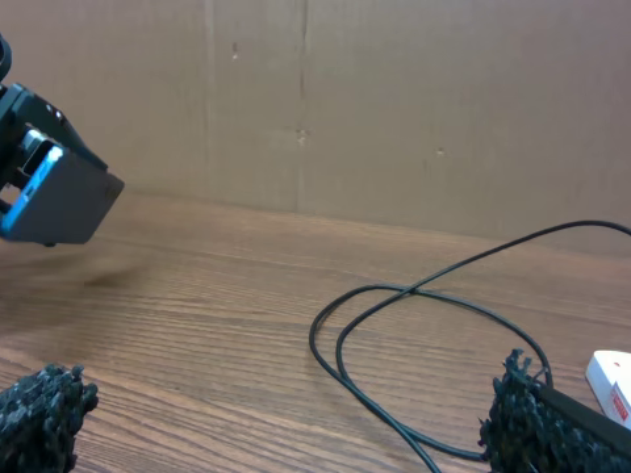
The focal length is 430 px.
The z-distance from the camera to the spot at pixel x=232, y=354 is 14.6 in.
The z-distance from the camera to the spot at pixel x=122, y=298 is 17.0 in.
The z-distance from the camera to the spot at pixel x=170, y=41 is 23.6 in.
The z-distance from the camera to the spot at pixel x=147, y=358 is 14.1 in.
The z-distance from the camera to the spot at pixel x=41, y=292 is 17.1 in.
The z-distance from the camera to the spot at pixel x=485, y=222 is 23.8 in.
